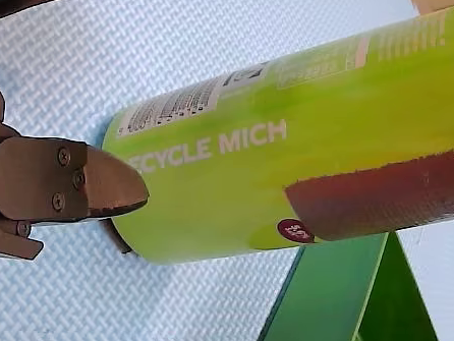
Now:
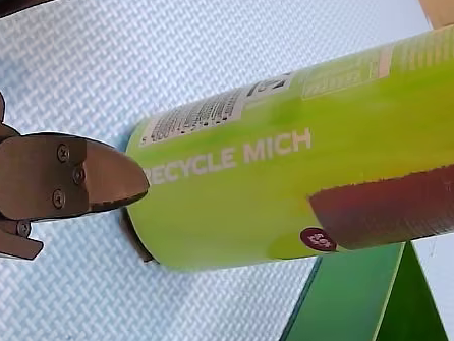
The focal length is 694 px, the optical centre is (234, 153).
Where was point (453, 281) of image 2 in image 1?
[441, 269]
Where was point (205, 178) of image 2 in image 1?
[181, 169]
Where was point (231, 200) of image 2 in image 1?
[207, 191]
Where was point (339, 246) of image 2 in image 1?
[317, 238]
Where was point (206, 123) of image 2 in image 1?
[182, 113]
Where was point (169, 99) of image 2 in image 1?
[148, 88]
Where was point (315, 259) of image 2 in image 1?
[297, 249]
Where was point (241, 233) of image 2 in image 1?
[218, 225]
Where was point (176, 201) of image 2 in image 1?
[153, 192]
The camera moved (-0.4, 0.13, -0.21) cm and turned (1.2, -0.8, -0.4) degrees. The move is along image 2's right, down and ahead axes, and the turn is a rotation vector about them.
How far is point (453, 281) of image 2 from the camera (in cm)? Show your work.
In image 1: (441, 269)
Lens distortion: too large to triangulate
Depth ≈ 51.2 cm
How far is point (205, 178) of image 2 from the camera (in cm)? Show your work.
In image 1: (181, 169)
Lens distortion: small
Without the rotation = (181, 169) rotated by (-1.2, 0.8, 0.4) degrees = (191, 183)
Disparity in x = 191 − 205 = -14 px
Pixels from centre = 191 − 234 = -43 px
Depth = (focal length × move right − pixels from centre × move ahead) / disparity = (694 × (-0.4) − (-43) × (-0.21)) / (-14) = (-277.6 − 9.03) / (-14) = -286.63 / (-14) = 20.5 cm
